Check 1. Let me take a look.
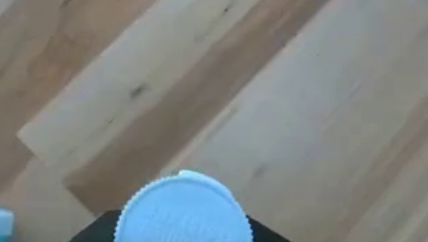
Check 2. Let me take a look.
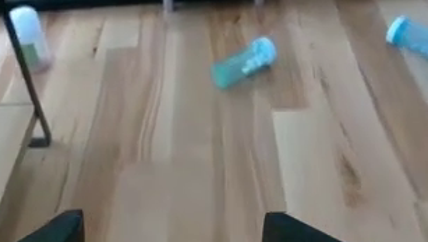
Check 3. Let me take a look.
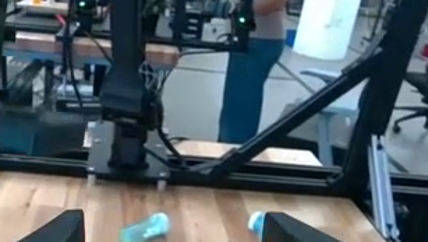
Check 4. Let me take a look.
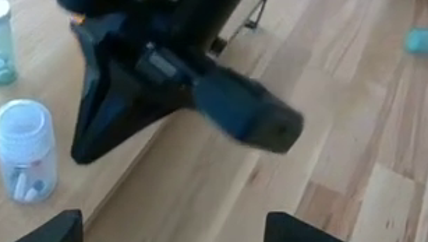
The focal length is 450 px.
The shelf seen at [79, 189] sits 269 millimetres from the camera.
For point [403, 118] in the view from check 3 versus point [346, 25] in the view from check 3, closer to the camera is point [403, 118] in the view from check 3.
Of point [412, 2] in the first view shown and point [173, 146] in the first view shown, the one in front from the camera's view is point [173, 146] in the first view shown.
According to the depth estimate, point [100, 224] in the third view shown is 566 millimetres from the camera.
